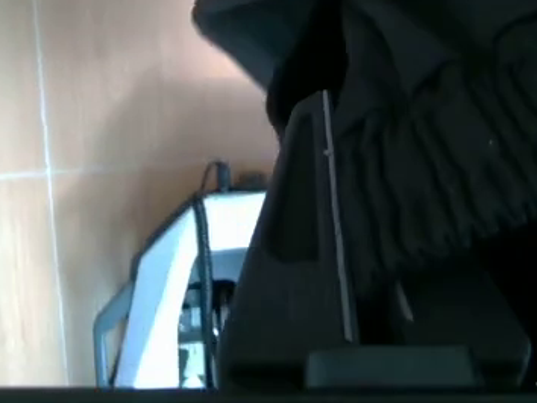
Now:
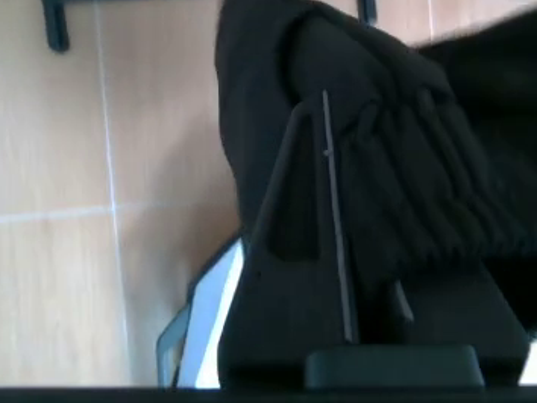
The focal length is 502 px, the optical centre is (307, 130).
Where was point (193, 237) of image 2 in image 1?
[140, 206]
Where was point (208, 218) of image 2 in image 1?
[158, 186]
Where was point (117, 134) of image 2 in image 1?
[53, 88]
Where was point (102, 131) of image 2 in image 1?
[35, 83]
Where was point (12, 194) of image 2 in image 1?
out of view
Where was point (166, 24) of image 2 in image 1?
out of view
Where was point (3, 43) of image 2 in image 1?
out of view
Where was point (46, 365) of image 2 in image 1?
out of view
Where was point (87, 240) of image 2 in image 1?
[16, 208]
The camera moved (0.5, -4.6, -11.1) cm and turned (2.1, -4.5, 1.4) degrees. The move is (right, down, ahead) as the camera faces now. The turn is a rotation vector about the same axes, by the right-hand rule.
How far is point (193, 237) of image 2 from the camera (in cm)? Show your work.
In image 1: (140, 206)
Lens distortion: small
With the camera's turn undone = (140, 206) rotated by (-2.1, 4.5, -1.4) degrees = (184, 227)
Shift in y = 227 - 237 = -10 px
Pixels from centre = 227 - 130 = 97 px
Depth = (focal length * move down - pixels from centre * move ahead) / shift = (502 * (-4.6) - 97 * (-11.1)) / (-10) = (-2309.2 - (-1076.7)) / (-10) = -1232.5 / (-10) = 123.2 cm
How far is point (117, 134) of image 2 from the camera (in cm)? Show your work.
In image 1: (53, 88)
Lens distortion: small
With the camera's turn undone = (53, 88) rotated by (-2.1, 4.5, -1.4) degrees = (101, 113)
Shift in y = 113 - 134 = -21 px
Pixels from centre = 113 - 130 = -17 px
Depth = (focal length * move down - pixels from centre * move ahead) / shift = (502 * (-4.6) - (-17) * (-11.1)) / (-21) = (-2309.2 - 188.7) / (-21) = -2497.9 / (-21) = 118.9 cm
